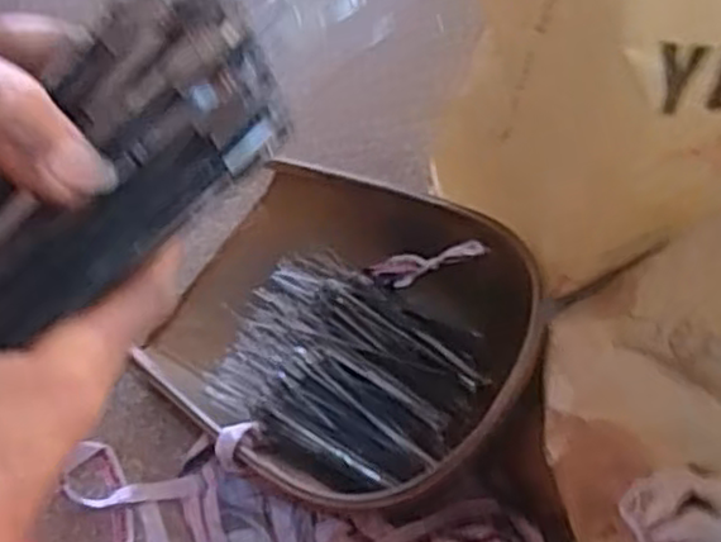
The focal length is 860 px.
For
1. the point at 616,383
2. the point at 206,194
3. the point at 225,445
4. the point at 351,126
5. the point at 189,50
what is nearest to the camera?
the point at 189,50

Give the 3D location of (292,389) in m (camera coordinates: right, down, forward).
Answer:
(-0.066, 0.116, 0.835)

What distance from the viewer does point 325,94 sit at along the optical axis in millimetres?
1114

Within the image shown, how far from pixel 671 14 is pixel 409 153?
21.01 inches

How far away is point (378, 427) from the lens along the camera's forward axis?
0.838 m

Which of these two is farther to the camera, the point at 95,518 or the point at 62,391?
the point at 95,518

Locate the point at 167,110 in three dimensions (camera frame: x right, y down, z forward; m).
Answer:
(-0.052, -0.043, 0.234)

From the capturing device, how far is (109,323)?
0.863 feet

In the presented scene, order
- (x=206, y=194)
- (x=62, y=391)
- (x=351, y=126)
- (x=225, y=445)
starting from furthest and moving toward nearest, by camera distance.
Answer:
(x=351, y=126)
(x=225, y=445)
(x=206, y=194)
(x=62, y=391)

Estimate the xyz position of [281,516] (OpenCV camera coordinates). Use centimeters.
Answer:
(-7.5, 23.3, 80.4)

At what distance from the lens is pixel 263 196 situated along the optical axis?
0.979 metres

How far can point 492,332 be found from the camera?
911mm

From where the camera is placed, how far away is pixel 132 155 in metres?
0.237

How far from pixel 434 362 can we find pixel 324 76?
0.446 meters

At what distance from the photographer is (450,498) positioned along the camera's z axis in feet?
2.694

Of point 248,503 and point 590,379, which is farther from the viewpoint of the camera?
point 248,503

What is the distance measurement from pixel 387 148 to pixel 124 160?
83.2 centimetres

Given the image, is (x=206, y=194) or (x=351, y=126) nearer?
(x=206, y=194)

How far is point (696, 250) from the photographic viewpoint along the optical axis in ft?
2.353

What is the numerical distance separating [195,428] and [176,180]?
2.141 feet

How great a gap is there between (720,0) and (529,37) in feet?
0.718

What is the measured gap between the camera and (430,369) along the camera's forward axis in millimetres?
877

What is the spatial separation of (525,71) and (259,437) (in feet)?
1.350
